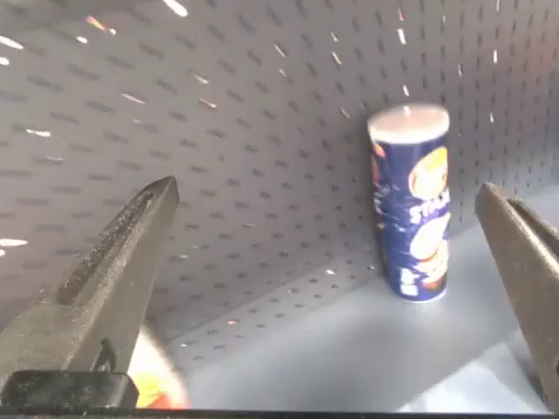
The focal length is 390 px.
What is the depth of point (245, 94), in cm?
32.3
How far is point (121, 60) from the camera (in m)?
0.27
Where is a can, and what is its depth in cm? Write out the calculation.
Position in the image: (417, 229)
Endpoints: (374, 203), (449, 202)
Size in pixels = √((449 − 374)² + (203 − 202)²) = 75 px
True size ≈ 7.3 cm
Distance from the camera = focal length × true size / size in pixels = 390 × 7.3 / 75 = 38.0 cm
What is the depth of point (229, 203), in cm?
35.9
